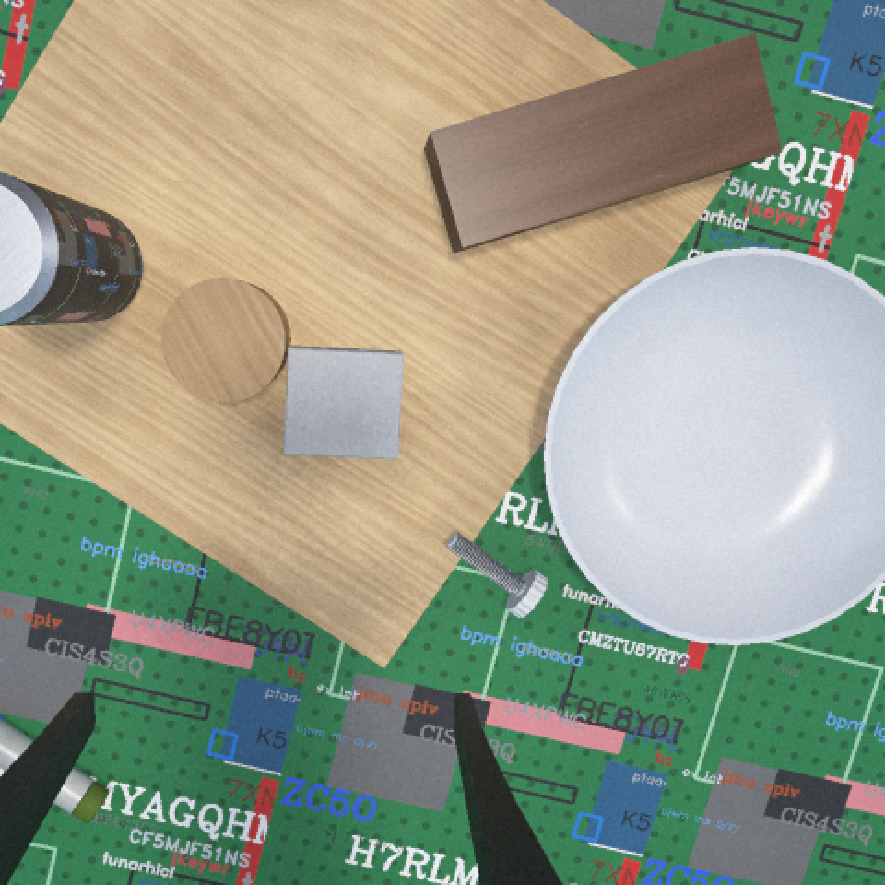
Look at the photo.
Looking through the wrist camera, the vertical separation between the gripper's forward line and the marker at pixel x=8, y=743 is six inches down.
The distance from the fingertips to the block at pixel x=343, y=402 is eleven inches.
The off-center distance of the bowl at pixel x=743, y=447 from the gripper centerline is eight inches to the right.
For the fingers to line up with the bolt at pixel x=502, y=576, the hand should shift three inches to the right.
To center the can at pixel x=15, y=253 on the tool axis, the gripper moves four inches to the left and three inches up.
